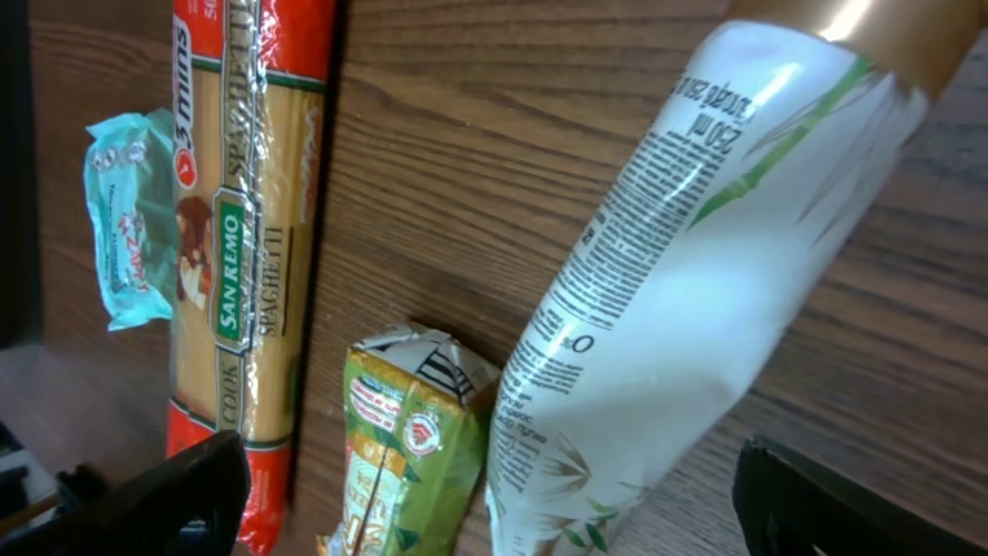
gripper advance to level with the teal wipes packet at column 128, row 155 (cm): 20.2
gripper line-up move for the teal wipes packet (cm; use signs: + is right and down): -19.9, -1.8
